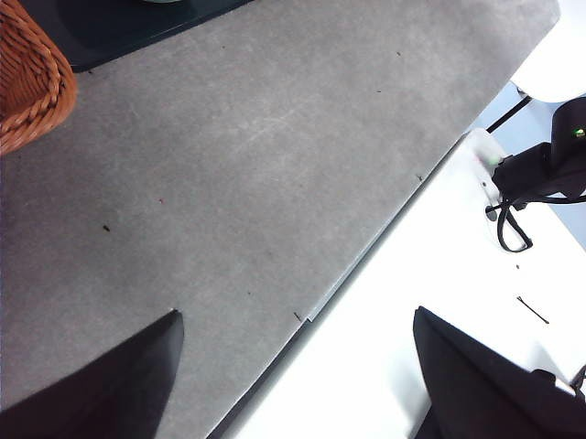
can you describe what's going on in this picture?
it's a view looking down at a grey, speckled tabletop with a woven basket and part of a dark tray at the upper left. off to the right there's a white surface with some black equipment and a cable. two dark, blurry gripper fingers stick in from the bottom.
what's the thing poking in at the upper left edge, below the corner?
a brown woven basket
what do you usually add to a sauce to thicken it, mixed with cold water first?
cornstarch
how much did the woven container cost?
can't tell from the photo
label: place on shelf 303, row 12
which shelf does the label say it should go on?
it should go on shelf 303.
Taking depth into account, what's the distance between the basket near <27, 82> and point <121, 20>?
Around 118 millimeters.
